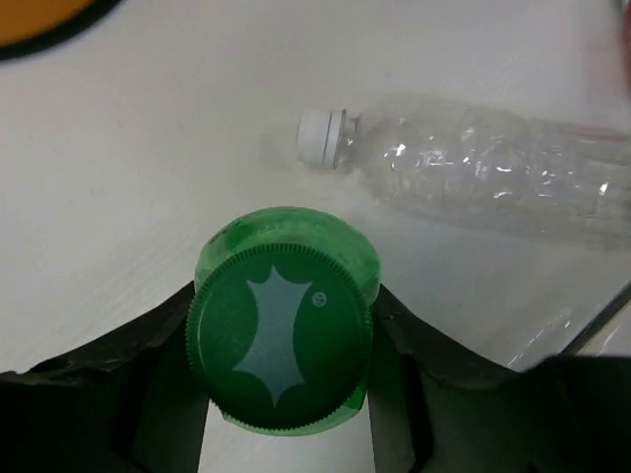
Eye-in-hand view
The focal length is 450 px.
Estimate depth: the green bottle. Around 9.0 cm.
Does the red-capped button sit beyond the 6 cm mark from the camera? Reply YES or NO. This image doesn't seem to have a red-capped button in it.
